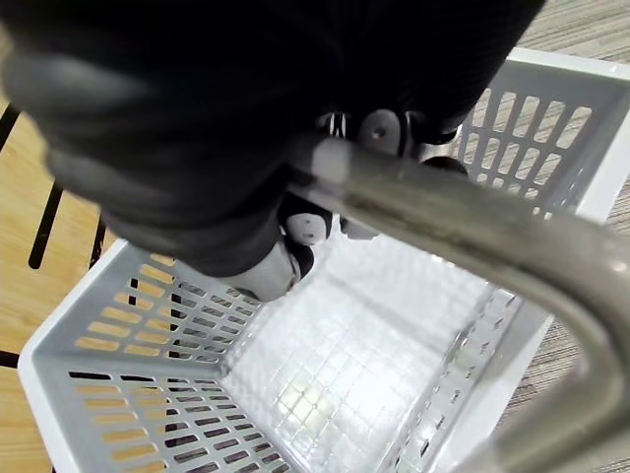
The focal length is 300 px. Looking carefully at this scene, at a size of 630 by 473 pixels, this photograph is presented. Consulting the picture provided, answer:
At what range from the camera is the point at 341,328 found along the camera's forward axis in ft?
1.076

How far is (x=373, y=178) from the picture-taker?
54 mm

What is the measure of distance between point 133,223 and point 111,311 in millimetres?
223

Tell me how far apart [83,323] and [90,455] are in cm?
9.3

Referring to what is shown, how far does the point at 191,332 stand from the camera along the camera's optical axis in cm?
30.0

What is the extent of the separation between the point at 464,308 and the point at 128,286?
303 mm

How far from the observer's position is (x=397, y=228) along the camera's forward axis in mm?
54

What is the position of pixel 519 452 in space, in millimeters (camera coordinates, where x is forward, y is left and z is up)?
(72, -52, -50)

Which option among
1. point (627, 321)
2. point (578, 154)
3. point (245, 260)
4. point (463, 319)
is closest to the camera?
point (627, 321)

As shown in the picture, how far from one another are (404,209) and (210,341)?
12.35 inches

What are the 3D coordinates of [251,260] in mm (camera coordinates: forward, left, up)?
(79, 15, -3)

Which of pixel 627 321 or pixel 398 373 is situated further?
pixel 398 373

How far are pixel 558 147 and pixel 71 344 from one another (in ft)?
1.246

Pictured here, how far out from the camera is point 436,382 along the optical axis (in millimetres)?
281

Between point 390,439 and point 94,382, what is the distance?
0.257m

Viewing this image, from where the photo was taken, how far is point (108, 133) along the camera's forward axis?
0.146ft

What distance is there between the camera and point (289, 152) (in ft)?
0.201

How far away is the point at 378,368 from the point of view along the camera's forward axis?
302mm

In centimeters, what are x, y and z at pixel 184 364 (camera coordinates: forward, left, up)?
(30.2, 12.6, -11.9)

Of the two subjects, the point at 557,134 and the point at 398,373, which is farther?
the point at 398,373

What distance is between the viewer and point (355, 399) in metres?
0.300

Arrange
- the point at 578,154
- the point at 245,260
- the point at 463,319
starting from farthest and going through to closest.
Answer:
the point at 463,319, the point at 578,154, the point at 245,260
